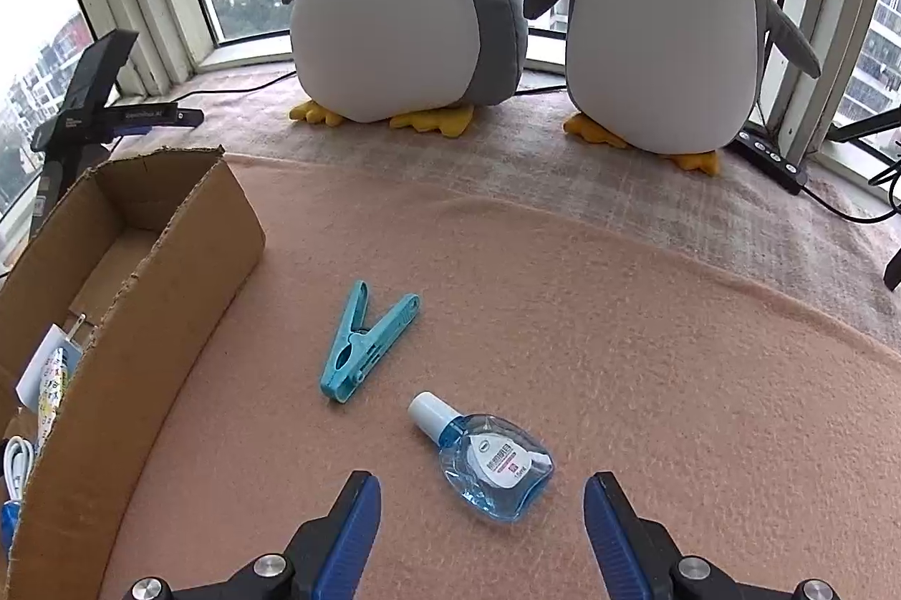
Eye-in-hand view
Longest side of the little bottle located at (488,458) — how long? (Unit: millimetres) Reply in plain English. Taking its longest dimension, the little bottle located at (488,458) measures about 56mm.
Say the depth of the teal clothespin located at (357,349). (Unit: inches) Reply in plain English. The distance between the lens and the teal clothespin located at (357,349) is 6.7in.
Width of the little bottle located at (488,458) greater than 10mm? Yes.
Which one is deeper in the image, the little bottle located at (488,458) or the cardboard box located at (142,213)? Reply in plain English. Comparing how far the cardboard box located at (142,213) and the little bottle located at (488,458) are from the camera, the farther is the cardboard box.
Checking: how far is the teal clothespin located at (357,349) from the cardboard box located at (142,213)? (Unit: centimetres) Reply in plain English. Between the teal clothespin located at (357,349) and the cardboard box located at (142,213), the distance is 20.9cm.
